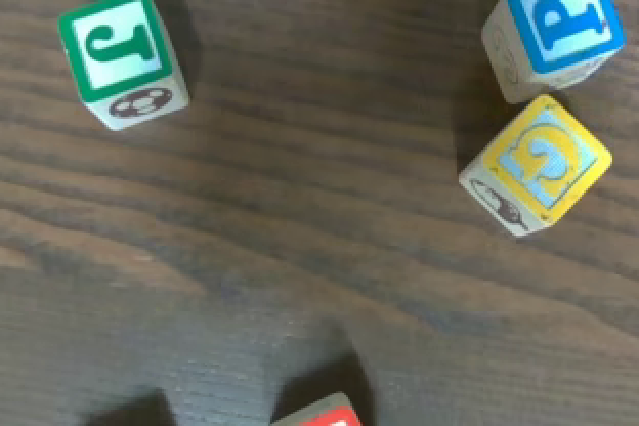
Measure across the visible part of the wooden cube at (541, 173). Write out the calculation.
True size ≈ 3.0 cm
Edge pixels: (501, 133), (572, 204)
Size in pixels = sqrt((572 - 501)^2 + (204 - 133)^2) = 100 px
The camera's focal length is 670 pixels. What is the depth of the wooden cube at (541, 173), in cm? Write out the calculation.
Depth = focal length * true size / size in pixels = 670 * 3.0 / 100 = 20.1 cm
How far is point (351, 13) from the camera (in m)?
0.233
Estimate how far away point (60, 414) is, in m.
0.230
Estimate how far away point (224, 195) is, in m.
0.232
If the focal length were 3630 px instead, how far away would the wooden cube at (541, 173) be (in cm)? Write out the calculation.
Depth = focal length * true size / size in pixels = 3630 * 3.0 / 100 = 108.9 cm
